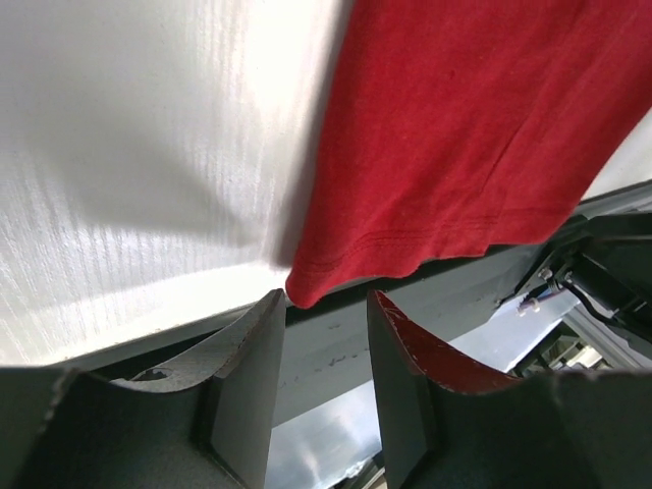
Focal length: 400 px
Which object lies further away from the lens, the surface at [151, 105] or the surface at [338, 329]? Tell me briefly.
The surface at [338, 329] is further away.
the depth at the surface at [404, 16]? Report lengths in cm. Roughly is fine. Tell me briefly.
It's about 11 centimeters away.
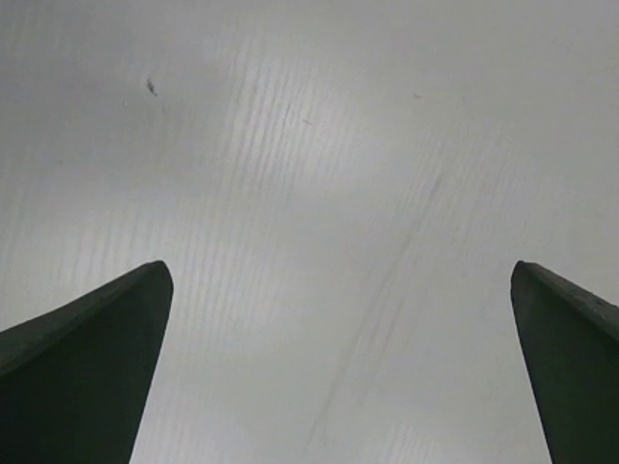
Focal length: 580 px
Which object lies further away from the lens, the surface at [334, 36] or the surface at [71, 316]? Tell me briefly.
The surface at [334, 36] is further away.
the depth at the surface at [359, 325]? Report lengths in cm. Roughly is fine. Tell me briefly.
It's about 34 centimeters away.
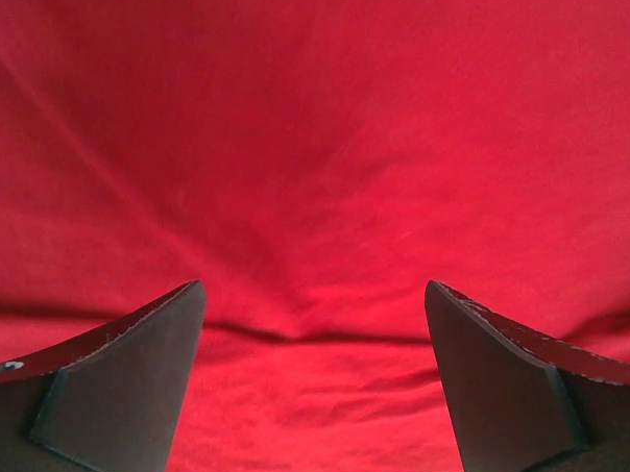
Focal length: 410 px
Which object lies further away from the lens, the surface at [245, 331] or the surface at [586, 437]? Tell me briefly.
The surface at [245, 331] is further away.
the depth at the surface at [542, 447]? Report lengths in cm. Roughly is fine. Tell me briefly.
It's about 7 centimeters away.
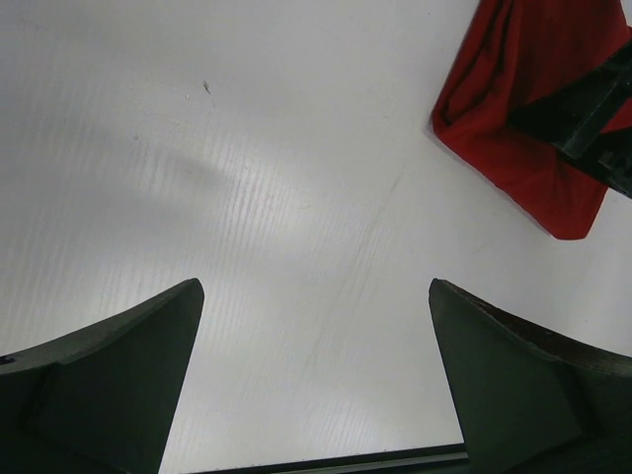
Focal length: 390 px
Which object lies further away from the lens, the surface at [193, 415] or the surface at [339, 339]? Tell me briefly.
The surface at [339, 339] is further away.
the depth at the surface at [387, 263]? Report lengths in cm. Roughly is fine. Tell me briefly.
It's about 33 centimeters away.
